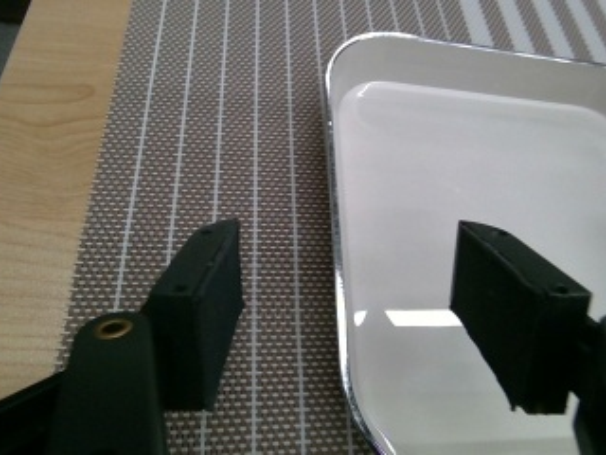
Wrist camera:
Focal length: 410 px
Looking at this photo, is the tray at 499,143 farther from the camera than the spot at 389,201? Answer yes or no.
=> yes
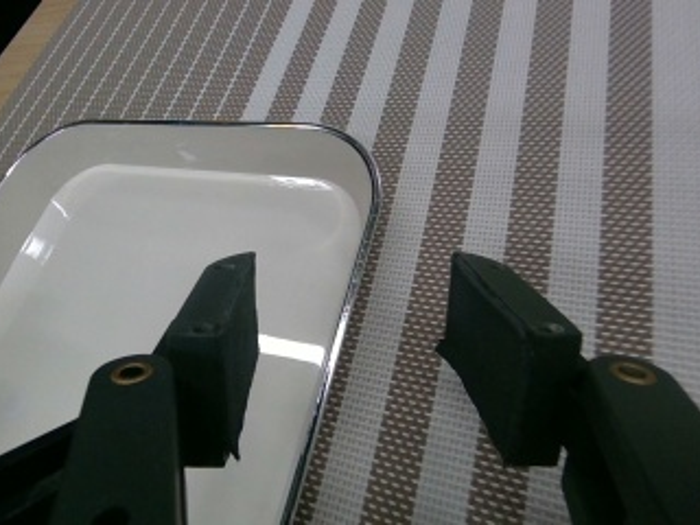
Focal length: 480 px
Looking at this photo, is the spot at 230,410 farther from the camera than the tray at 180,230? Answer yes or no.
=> no
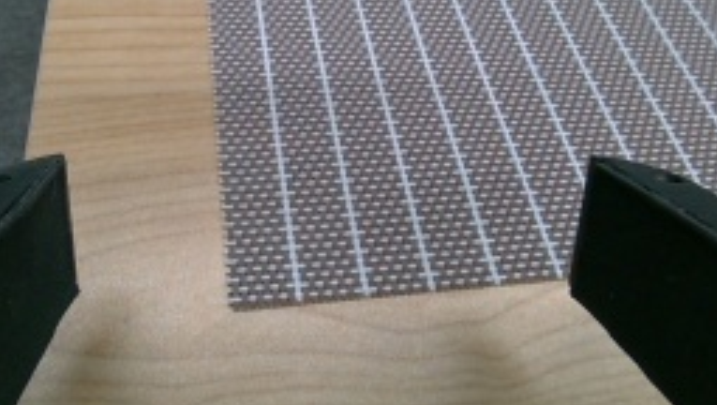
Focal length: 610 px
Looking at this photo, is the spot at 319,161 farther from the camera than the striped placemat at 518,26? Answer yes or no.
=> no
